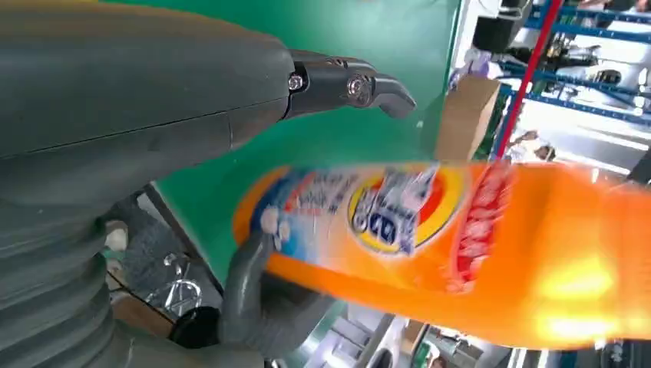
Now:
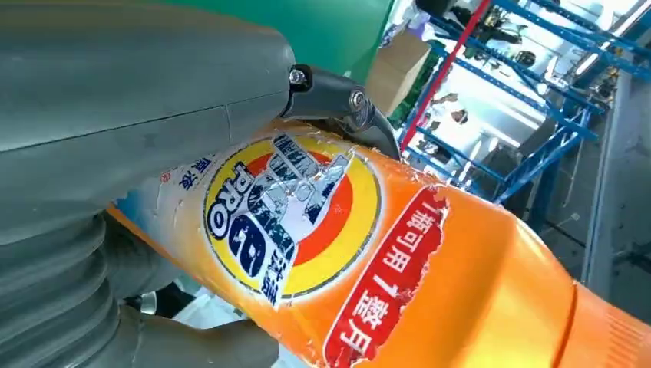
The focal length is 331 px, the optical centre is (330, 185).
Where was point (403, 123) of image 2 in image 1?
hidden
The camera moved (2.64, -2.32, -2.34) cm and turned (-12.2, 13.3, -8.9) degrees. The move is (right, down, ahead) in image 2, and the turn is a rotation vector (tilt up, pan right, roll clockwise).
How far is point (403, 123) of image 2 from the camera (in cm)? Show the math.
Match in image 1: hidden, so can't triangulate
Depth ~ 310.6 cm
